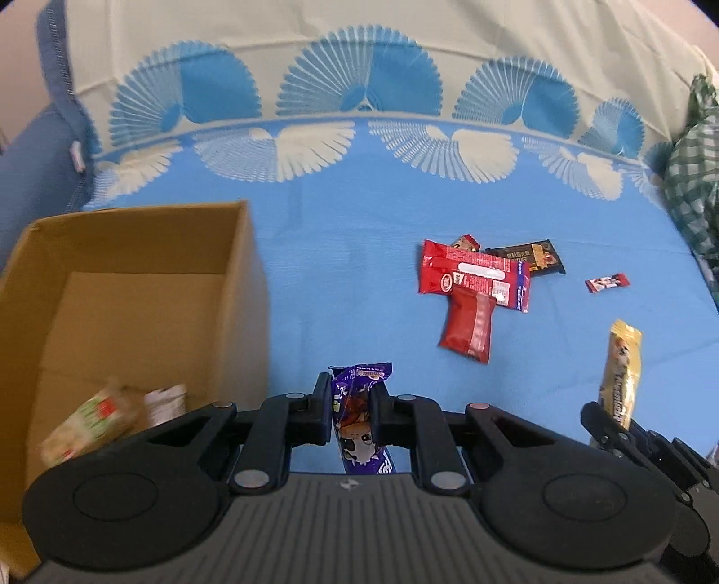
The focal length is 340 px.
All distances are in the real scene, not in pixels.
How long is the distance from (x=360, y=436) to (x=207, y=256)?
0.252 metres

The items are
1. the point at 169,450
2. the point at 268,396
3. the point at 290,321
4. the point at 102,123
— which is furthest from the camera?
the point at 102,123

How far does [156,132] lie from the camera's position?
0.445 meters

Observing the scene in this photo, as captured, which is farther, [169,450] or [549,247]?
[549,247]

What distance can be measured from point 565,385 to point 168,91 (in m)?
0.697

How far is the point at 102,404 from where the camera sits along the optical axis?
22.9cm

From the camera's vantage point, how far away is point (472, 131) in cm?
52.8

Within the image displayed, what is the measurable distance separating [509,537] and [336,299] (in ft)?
1.071

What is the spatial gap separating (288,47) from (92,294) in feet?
1.445

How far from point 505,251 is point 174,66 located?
1.848 ft

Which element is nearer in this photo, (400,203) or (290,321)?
(290,321)

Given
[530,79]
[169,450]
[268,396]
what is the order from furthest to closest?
[530,79] > [268,396] > [169,450]

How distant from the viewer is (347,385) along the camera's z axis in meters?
0.135

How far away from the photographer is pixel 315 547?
0.042 meters

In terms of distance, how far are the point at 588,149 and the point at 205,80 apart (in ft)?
2.492

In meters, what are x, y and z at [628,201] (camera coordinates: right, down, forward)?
(0.582, -0.210, 0.501)

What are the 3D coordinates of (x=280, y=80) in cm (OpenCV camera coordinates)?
(-11.2, -34.4, 43.2)

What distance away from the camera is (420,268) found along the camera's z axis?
386 mm

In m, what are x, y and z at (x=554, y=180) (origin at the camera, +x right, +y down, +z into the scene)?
(0.368, -0.219, 0.498)

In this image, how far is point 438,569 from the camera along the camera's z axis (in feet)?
0.121

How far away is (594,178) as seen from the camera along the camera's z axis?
51.9cm

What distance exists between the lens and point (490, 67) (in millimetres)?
436

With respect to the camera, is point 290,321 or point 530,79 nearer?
point 290,321
